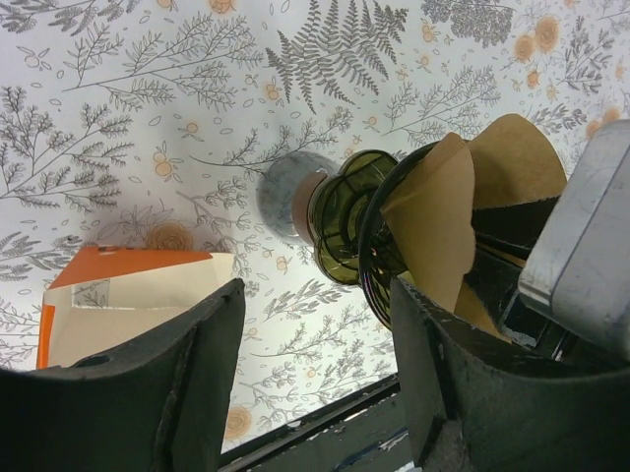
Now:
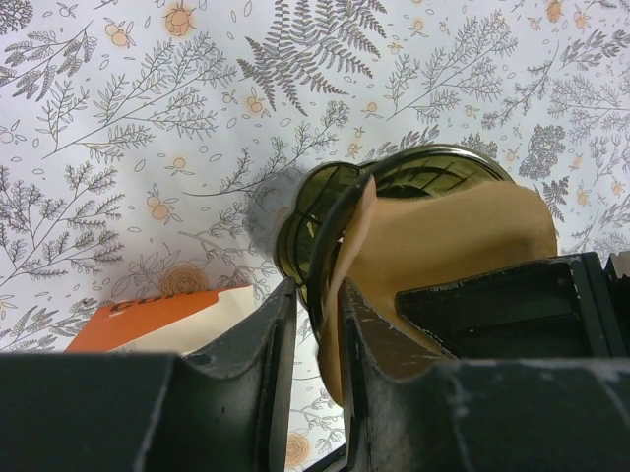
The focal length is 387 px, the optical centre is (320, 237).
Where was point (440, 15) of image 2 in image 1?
[444, 57]
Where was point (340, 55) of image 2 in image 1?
[355, 68]
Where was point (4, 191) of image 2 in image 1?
[16, 112]
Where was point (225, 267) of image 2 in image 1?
[212, 235]
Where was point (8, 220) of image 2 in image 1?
[12, 142]
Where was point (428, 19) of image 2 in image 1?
[433, 58]
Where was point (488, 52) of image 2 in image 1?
[476, 99]
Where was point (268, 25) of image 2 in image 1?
[299, 25]
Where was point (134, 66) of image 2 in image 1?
[171, 28]
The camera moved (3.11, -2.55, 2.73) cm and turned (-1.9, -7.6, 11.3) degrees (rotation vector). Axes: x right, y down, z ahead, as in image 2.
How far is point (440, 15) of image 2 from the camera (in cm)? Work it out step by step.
In image 1: (444, 57)
Lens distortion: small
With the camera's turn undone = (444, 57) rotated by (1.9, 7.6, -11.3) degrees = (463, 5)
Parallax in x = 463 - 440 = 23 px
Pixels from centre = 463 - 320 = 143 px
Depth = (focal length * move right - pixels from centre * move ahead) / parallax = (387 * 3.11 - 143 * 2.73) / 23 = (1203.57 - 390.39) / 23 = 813.18 / 23 = 35.4 cm
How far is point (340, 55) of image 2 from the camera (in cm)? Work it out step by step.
In image 1: (355, 68)
Lens distortion: small
With the camera's turn undone = (355, 68) rotated by (1.9, 7.6, -11.3) degrees = (372, 41)
Parallax in x = 372 - 340 = 32 px
Pixels from centre = 372 - 320 = 52 px
Depth = (focal length * move right - pixels from centre * move ahead) / parallax = (387 * 3.11 - 52 * 2.73) / 32 = (1203.57 - 141.96) / 32 = 1061.61 / 32 = 33.2 cm
